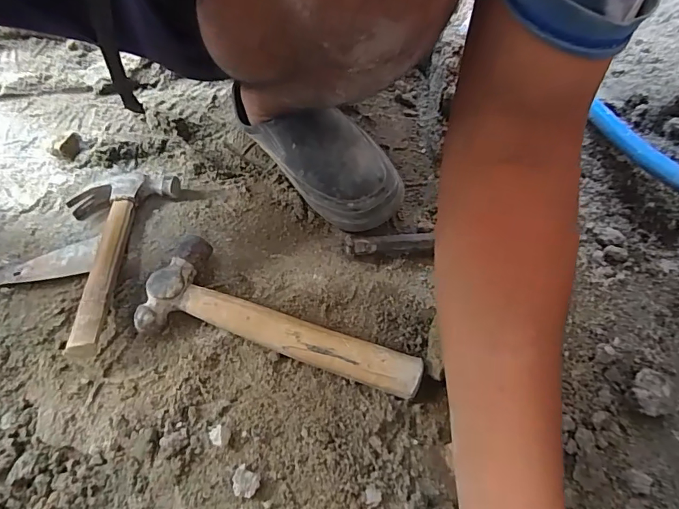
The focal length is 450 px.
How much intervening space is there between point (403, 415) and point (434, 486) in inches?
2.18

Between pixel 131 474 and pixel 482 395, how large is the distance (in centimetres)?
27.3

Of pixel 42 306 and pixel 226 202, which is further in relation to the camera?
pixel 226 202

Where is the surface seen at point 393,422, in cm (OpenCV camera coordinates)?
(4.4, 13.6, 36.0)

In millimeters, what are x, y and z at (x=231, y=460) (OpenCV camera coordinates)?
(-83, 159, 345)

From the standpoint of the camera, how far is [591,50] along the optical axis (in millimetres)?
227

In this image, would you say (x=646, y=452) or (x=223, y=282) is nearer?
(x=646, y=452)

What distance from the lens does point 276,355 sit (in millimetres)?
388

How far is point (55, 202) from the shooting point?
0.51m

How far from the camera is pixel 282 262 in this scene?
0.45m

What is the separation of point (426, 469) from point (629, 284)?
26.0 cm

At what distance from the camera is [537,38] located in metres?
0.23

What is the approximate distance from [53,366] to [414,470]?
0.33 metres

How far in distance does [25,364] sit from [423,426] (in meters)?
0.36

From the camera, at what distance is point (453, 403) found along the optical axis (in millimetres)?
284

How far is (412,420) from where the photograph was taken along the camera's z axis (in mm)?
361

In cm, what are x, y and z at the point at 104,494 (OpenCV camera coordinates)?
(-18.2, 18.6, 34.6)

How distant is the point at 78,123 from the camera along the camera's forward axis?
2.031ft

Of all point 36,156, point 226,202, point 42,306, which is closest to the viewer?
point 42,306

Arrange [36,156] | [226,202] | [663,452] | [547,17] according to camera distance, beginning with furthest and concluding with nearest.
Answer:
1. [36,156]
2. [226,202]
3. [663,452]
4. [547,17]

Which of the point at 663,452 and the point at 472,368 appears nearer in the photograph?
the point at 472,368

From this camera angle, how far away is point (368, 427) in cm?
35.9

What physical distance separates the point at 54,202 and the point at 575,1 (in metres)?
0.53
